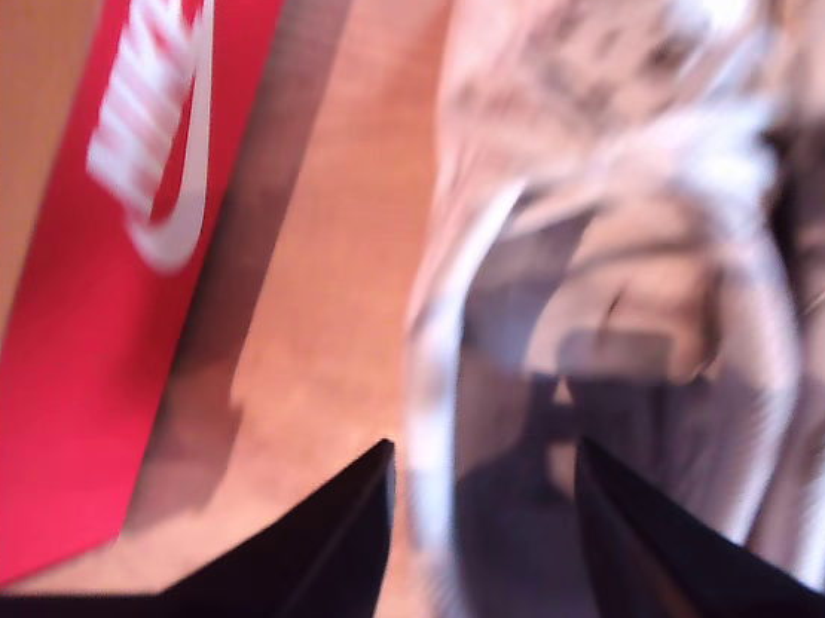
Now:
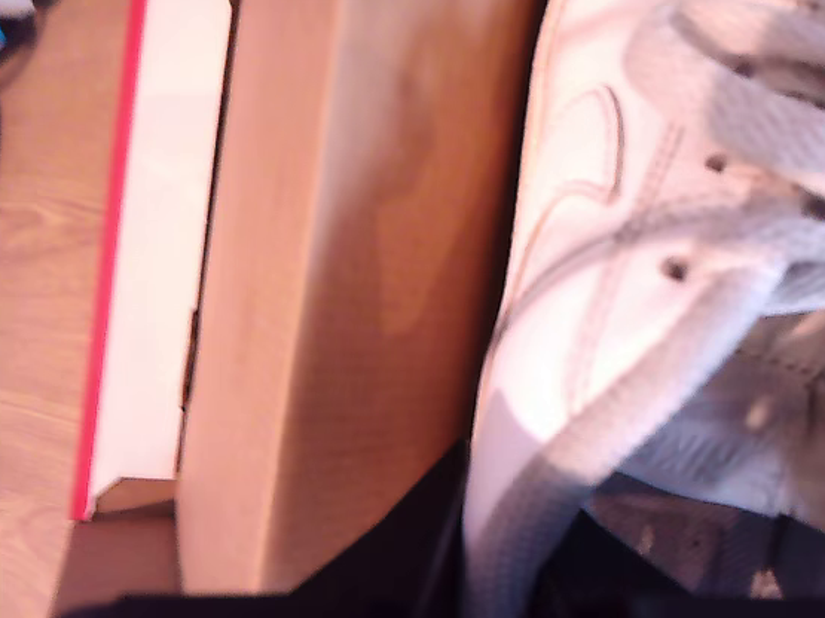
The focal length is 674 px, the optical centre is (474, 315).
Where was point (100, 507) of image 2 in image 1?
out of view
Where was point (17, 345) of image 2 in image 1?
out of view
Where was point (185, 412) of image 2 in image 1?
out of view
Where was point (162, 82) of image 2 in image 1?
out of view
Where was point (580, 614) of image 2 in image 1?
on the gripper
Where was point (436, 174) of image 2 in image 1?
out of view
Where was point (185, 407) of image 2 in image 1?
out of view
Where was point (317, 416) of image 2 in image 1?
out of view
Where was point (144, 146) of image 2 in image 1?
out of view
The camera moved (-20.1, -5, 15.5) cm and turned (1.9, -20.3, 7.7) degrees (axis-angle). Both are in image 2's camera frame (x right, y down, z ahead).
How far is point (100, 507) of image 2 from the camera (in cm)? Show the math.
Match in image 1: out of view, so can't triangulate
Depth ~ 29.7 cm
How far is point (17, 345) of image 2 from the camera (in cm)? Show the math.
Match in image 1: out of view, so can't triangulate
Depth ~ 41.8 cm
